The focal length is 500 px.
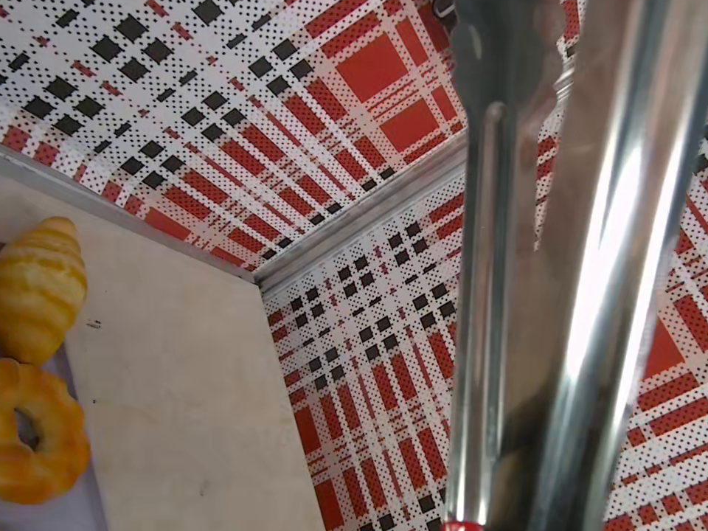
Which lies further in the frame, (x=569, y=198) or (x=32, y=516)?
(x=32, y=516)

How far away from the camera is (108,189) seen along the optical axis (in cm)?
66.6

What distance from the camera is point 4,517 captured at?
0.36 metres

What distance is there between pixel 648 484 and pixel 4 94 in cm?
80.2

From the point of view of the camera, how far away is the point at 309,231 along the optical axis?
85.2cm

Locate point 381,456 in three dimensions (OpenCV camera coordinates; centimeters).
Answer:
(4.4, 26.8, 71.7)

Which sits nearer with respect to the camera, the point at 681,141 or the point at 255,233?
the point at 681,141

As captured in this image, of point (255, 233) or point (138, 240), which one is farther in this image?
point (255, 233)

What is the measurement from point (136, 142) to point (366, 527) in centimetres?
56.4

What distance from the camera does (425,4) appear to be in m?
0.58

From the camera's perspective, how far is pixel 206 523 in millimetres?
505

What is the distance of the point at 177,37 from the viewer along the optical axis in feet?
1.80

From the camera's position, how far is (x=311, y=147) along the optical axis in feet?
2.33

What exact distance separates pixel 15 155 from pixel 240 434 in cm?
36.8

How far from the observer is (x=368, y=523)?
698 mm

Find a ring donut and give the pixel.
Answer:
(21, 431)

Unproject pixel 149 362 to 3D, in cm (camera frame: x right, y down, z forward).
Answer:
(-21.7, 10.1, 55.7)

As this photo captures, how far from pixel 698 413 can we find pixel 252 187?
2.105ft
